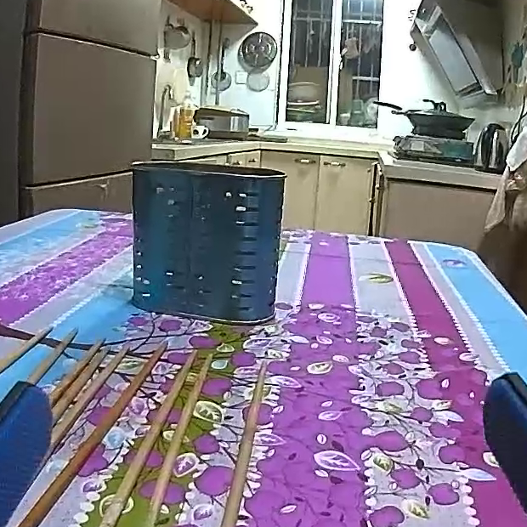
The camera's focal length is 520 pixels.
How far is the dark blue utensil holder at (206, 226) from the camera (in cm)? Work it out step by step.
Physical span ≈ 14.0 cm
Edge pixels: (134, 237), (279, 247)
Apparent span = √((279 - 134)² + (247 - 237)²) = 145 px
Depth = focal length · physical span / apparent span = 520 · 14.0 / 145 = 50.2 cm
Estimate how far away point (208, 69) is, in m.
3.698
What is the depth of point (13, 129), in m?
1.065
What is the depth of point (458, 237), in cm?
183.2
